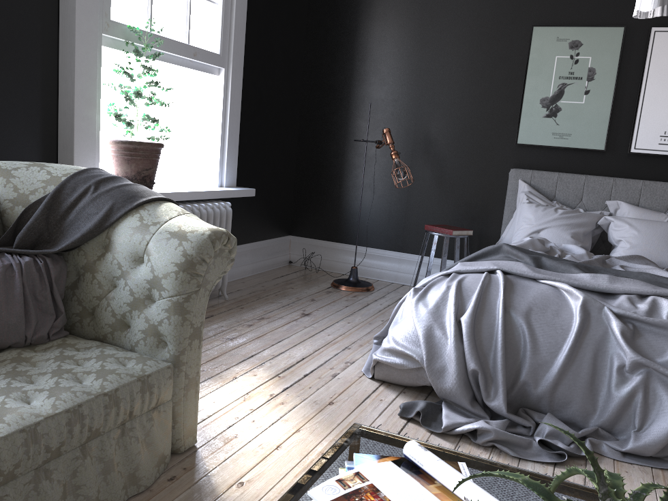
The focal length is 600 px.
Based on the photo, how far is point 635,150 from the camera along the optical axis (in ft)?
17.4

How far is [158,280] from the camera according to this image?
2.44m

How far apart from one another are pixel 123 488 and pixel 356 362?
191 cm

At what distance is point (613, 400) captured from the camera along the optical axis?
2943 millimetres

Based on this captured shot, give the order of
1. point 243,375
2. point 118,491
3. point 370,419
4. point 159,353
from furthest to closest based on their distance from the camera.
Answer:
point 243,375
point 370,419
point 159,353
point 118,491

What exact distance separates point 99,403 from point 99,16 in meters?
2.71

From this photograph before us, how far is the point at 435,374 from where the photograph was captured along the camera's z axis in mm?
3173

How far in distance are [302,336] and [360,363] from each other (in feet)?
1.97

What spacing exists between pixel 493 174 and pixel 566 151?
69cm

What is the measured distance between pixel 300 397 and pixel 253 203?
3119 millimetres

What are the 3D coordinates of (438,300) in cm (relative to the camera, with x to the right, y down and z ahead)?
(60, 29, 344)

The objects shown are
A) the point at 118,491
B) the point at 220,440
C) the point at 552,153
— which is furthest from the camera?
the point at 552,153

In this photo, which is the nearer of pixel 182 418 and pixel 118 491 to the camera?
pixel 118 491

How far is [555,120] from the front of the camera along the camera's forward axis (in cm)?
554

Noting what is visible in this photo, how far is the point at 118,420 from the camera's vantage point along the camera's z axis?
7.03 ft

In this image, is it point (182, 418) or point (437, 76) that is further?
point (437, 76)

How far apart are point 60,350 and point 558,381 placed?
91.4 inches

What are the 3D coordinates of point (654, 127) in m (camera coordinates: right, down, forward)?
(2.77, -1.07, 5.23)

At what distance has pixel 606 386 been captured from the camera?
3.01 meters

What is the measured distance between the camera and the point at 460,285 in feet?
11.5

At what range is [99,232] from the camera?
8.34 feet

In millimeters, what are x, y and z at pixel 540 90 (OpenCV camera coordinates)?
(1894, -1471, 5568)

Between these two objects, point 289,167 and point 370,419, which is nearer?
point 370,419
